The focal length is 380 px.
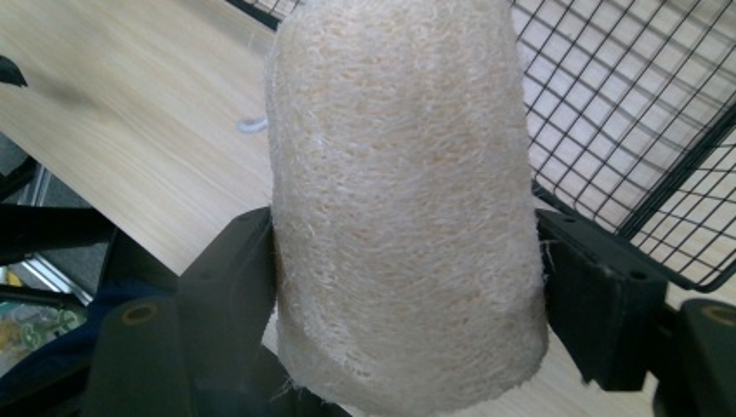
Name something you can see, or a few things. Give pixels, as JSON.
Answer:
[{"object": "thin white cord", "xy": [252, 125]}]

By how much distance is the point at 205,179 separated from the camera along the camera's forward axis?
0.280 m

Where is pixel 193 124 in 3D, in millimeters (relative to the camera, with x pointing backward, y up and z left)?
(-276, 62, 128)

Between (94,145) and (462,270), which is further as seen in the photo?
(94,145)

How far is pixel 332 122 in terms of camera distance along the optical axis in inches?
2.76

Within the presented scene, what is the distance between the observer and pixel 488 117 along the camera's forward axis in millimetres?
71

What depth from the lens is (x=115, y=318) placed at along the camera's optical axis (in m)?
0.062

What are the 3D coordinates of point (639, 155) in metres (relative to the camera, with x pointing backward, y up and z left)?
(-0.199, 0.028, -0.145)

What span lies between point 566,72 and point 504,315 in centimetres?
18.0

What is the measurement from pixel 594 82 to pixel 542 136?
0.122ft

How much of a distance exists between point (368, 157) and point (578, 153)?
183mm

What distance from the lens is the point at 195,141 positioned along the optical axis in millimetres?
278

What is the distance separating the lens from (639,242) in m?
0.207

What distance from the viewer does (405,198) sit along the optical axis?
6.9cm

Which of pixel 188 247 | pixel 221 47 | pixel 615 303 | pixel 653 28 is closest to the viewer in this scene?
pixel 615 303

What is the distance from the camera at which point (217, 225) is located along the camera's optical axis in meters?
0.283

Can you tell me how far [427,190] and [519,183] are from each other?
0.067 feet

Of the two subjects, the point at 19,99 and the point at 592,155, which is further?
the point at 19,99
